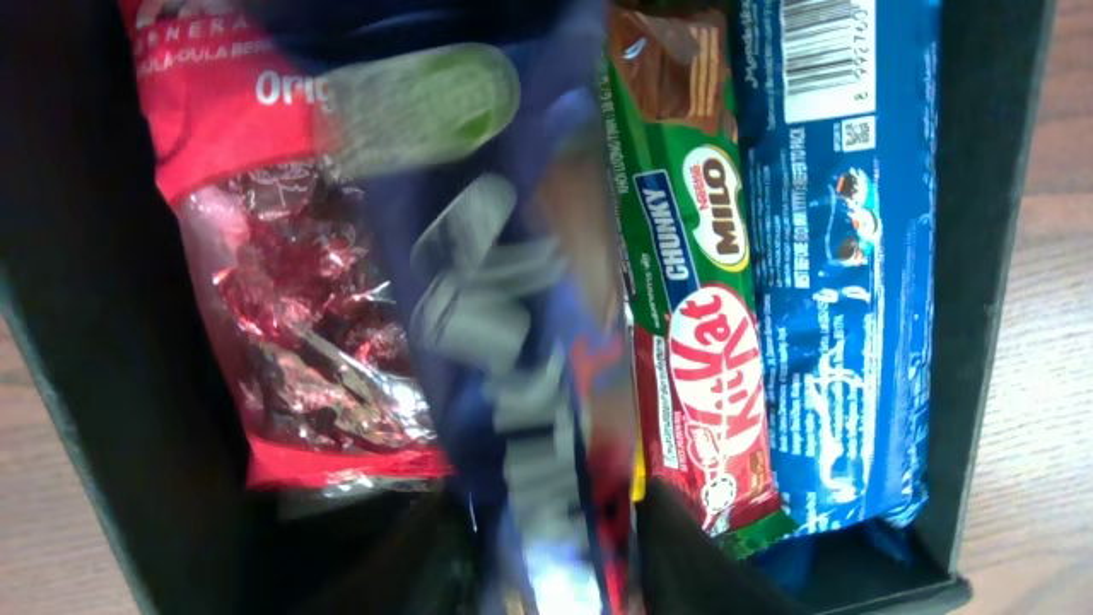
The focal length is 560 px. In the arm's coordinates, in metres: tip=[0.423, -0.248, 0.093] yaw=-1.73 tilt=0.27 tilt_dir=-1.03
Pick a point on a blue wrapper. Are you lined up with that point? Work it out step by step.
Blue wrapper: at (837, 57)
Spot straight below the gripper: (544, 505)
Gap right in the picture ≈ 0.064 m
Gap up in the picture ≈ 0.077 m
Picture right, in the arm's axes = (cos(yaw), sin(yaw)) = (cos(-1.73), sin(-1.73)) = (-0.159, -0.987)
Picture up, in the arm's axes = (-sin(yaw), cos(yaw)) = (0.987, -0.159)
Move = gap right × picture right + gap up × picture up = 0.064 × (-0.159, -0.987) + 0.077 × (0.987, -0.159) = (0.066, -0.075) m
Goal = tip + move = (0.423, -0.248) + (0.066, -0.075) = (0.489, -0.323) m
Distance to move = √(0.066² + (-0.075)²) = 0.100 m
Lined up (within 0.02 m)? 0.100 ≥ 0.02, so no
